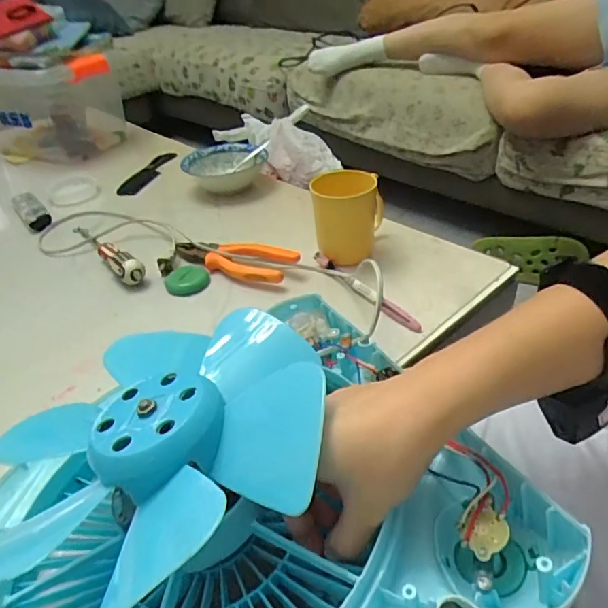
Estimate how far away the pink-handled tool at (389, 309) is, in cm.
59.4
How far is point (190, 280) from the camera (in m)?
0.659
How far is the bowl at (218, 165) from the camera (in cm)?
92.1
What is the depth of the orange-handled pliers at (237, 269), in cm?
68.1
